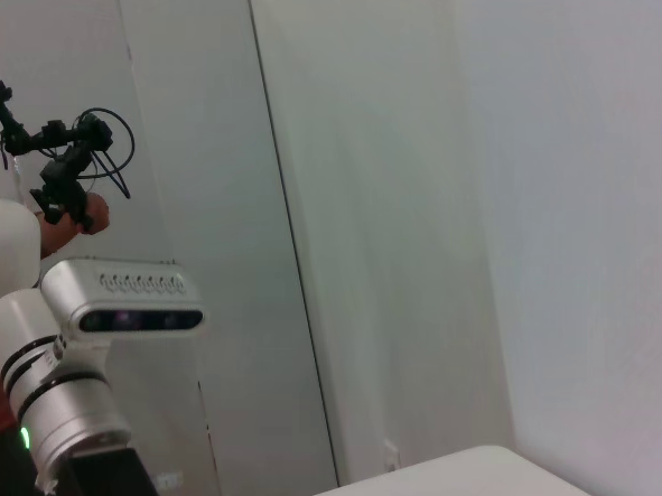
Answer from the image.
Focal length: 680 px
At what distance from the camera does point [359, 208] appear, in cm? It's about 169.5 cm away.
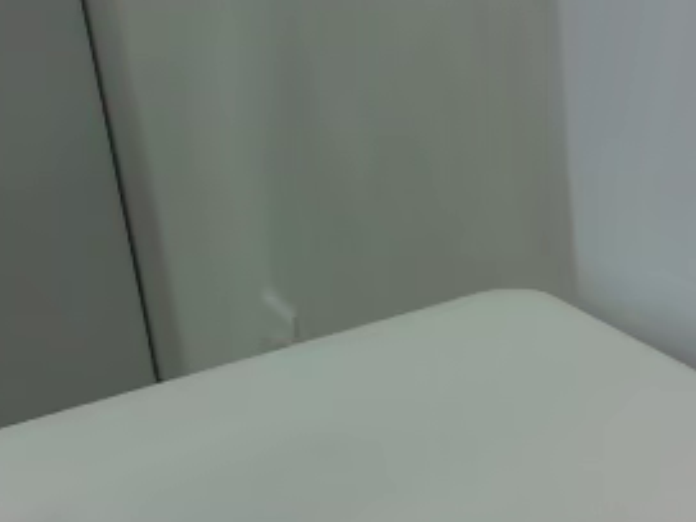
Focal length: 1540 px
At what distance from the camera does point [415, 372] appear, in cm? It's about 75.4 cm away.
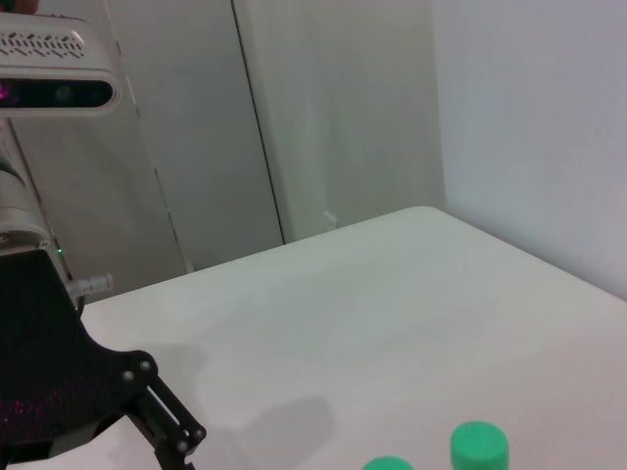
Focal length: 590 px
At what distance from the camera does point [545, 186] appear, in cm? It's about 61.5 cm away.
